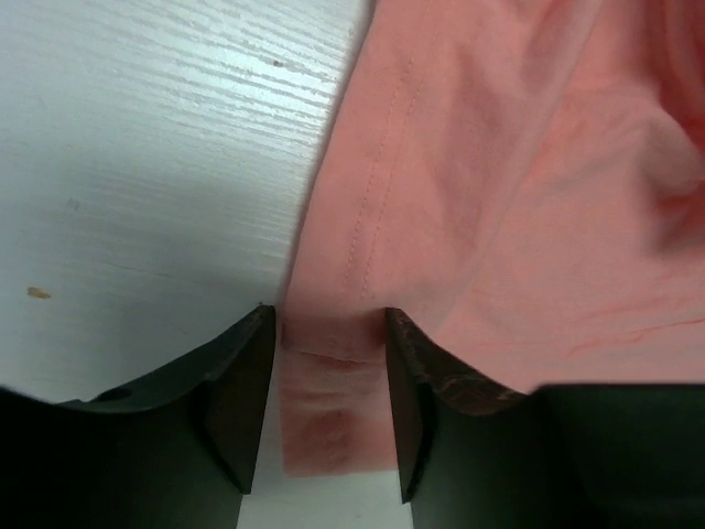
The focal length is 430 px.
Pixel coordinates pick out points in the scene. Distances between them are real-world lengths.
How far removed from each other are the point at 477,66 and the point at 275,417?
140mm

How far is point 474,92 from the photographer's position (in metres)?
0.143

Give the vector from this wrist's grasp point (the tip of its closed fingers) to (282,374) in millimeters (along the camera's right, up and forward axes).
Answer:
(-17, -21, 5)

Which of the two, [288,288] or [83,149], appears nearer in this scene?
[83,149]

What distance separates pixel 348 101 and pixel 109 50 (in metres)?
0.070

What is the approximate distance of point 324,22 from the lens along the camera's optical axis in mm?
133

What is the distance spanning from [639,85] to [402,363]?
0.484 feet

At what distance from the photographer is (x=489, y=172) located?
150mm

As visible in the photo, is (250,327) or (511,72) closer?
(250,327)

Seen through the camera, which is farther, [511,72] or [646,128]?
[646,128]

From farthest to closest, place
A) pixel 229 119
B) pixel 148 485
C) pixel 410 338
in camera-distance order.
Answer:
pixel 229 119 > pixel 410 338 > pixel 148 485

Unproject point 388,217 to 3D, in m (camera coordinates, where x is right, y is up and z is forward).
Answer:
(0.015, 0.017, 0.148)

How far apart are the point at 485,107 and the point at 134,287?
12.9 cm

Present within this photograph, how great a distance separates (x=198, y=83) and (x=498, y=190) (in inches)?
4.11

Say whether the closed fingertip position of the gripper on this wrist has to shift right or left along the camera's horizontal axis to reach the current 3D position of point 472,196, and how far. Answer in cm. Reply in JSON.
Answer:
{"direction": "right", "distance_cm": 5.0}

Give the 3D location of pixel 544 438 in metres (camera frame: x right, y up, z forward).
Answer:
(0.017, -0.014, 0.036)

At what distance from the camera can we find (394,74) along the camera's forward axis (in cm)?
13.9

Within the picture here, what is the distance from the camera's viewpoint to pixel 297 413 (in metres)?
0.160

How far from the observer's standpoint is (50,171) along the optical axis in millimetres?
123

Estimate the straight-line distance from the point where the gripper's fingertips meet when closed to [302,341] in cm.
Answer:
1.3

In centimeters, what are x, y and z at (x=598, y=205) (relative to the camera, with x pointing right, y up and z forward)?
(10.2, 2.5, 17.3)

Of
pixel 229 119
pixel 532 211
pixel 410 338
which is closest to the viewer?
pixel 410 338

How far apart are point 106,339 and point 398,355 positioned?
9.5 cm

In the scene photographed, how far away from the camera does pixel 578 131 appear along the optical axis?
0.161m

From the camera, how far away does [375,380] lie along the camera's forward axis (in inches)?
6.44

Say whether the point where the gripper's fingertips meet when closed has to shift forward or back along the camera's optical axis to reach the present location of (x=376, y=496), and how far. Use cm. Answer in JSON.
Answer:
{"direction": "forward", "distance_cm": 3.3}

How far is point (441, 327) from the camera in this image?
0.166 m
